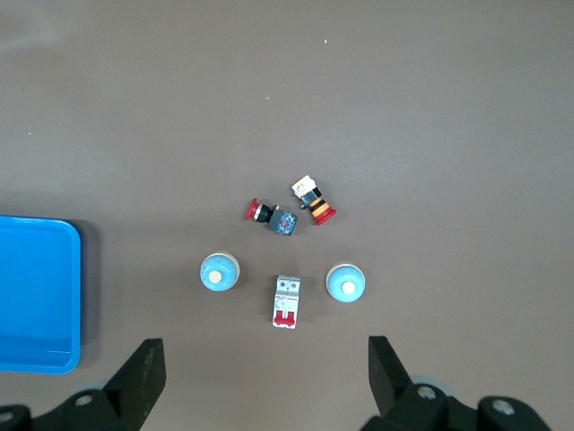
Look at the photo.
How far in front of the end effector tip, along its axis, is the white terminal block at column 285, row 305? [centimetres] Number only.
35.0
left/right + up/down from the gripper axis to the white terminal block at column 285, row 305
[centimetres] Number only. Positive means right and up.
0.9, -11.6
